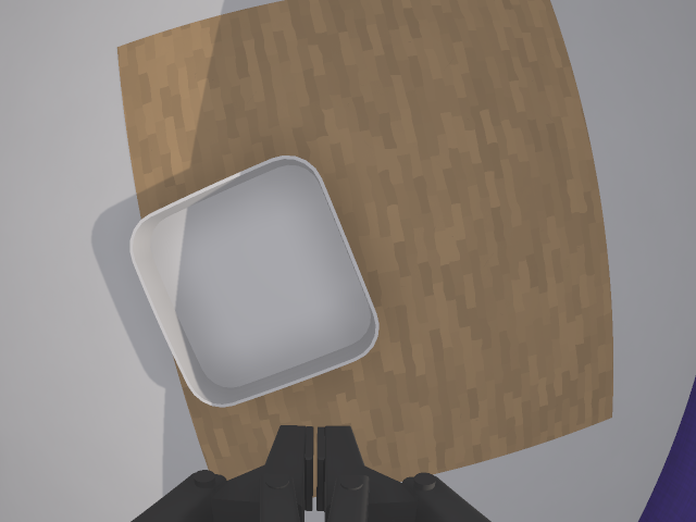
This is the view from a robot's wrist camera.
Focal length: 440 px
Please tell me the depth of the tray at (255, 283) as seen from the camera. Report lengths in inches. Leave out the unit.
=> 14
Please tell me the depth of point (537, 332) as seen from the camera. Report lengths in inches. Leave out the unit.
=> 14
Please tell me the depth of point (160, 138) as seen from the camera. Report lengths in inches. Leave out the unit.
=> 13
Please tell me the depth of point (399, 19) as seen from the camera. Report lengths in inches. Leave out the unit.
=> 13
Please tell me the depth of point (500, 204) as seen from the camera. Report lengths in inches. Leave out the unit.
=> 14
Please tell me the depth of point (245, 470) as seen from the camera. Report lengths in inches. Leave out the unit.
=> 14
